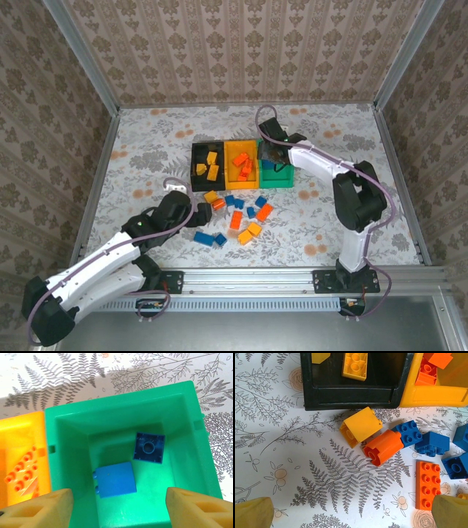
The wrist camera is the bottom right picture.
**Question:** Please identify which of the tablecloth at x=278, y=449 and the orange-yellow bin at x=438, y=393 is nearest the camera. Reply in plain English.
**Answer:** The tablecloth.

**Question:** Find the depth of the yellow brick at x=360, y=426. Reply in plain English.
**Answer:** I'd say 18.8 centimeters.

**Question:** Camera-to-black bin at x=352, y=397 range? Reply in plain English.
**Answer:** The depth is 19.0 centimeters.

**Question:** camera to point x=391, y=463 distance pls
Reply in plain English.
**Answer:** I'd estimate 21.9 centimeters.

**Question:** Tell me the distance from the viewpoint to the flat orange brick at x=428, y=485. Reply in plain English.
**Answer:** Roughly 21.3 centimeters from the viewpoint.

